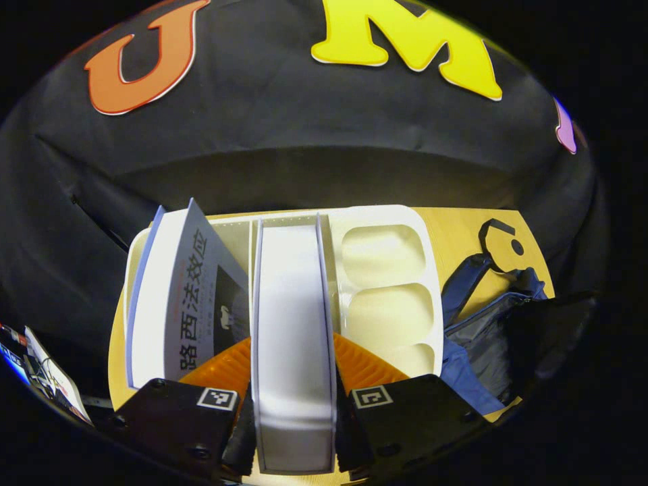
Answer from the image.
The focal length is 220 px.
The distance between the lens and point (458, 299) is 32 centimetres.
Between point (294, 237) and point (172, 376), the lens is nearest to point (172, 376).
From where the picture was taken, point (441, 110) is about 26 centimetres away.
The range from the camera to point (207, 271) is 15 centimetres.
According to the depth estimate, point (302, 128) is 30 centimetres from the camera.
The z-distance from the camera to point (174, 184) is 35 centimetres.
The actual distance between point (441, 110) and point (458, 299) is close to 38 centimetres.
